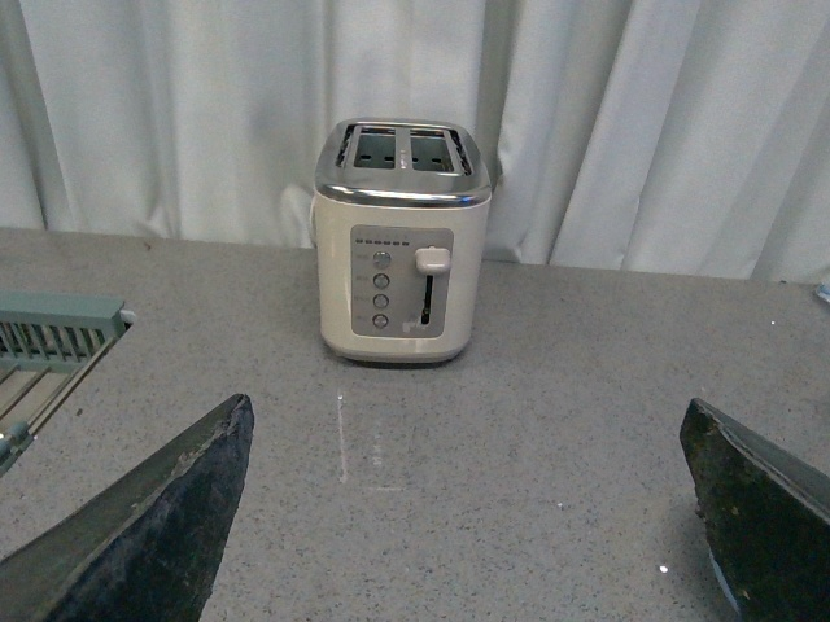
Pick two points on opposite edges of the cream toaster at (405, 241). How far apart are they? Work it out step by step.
True span ~ 14.4 cm
Opposite edges: (315, 235), (482, 247)
Span in pixels = sqrt((482 - 315)**2 + (247 - 235)**2) = 167 px
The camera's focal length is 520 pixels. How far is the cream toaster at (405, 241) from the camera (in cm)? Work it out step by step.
Distance from the camera = focal length * true span / span in pixels = 520 * 14.4 / 167 = 44.8 cm
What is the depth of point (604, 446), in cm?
44.0
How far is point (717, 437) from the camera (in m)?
0.087
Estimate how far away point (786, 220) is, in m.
0.690
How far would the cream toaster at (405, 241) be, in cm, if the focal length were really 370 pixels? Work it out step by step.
Distance from the camera = focal length * true span / span in pixels = 370 * 14.4 / 167 = 31.9 cm
